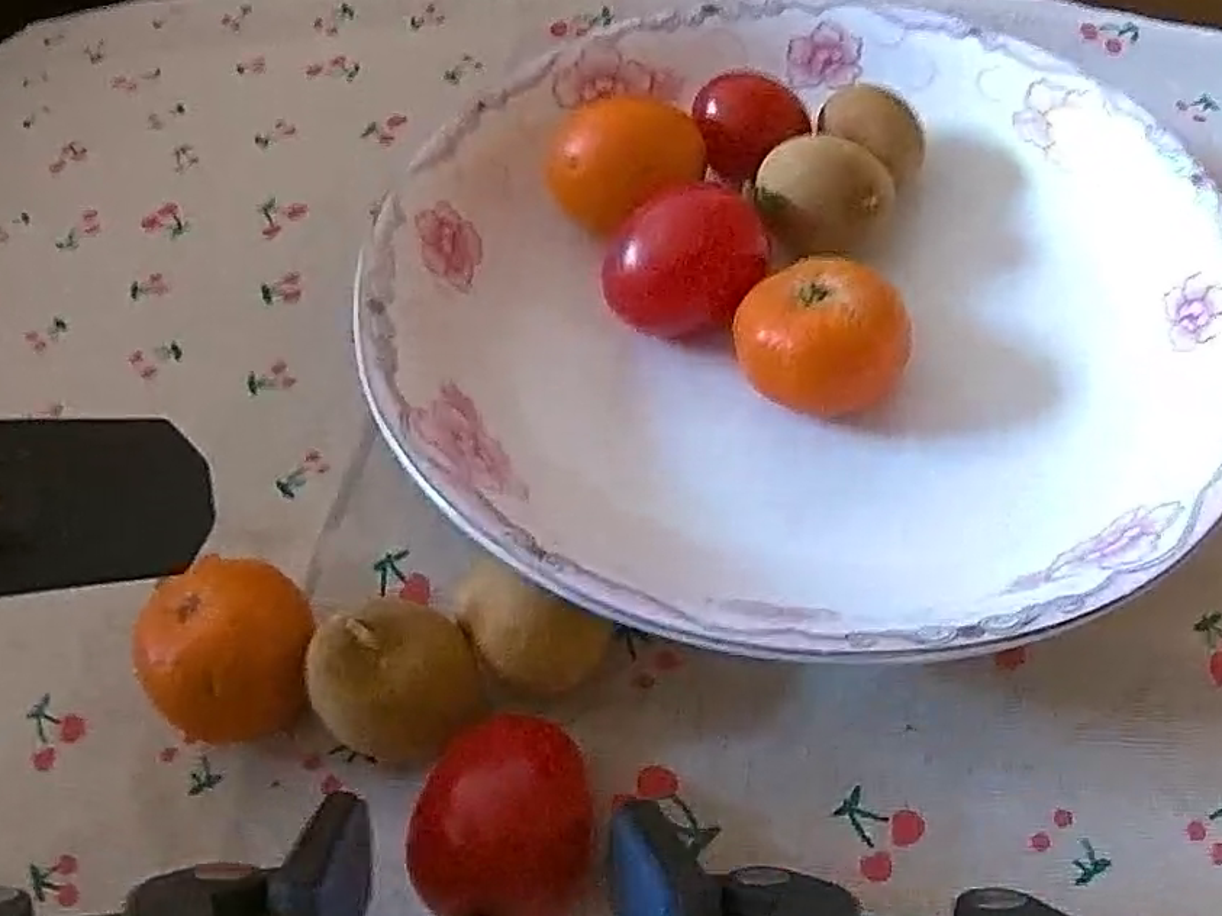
Distance (the white floral plate at <1073, 425>, the brown fruit at <389, 674>): 0.141m
width of the orange fruit at <228, 628>: 0.032m
the white floral plate at <1073, 425> depth: 0.192m
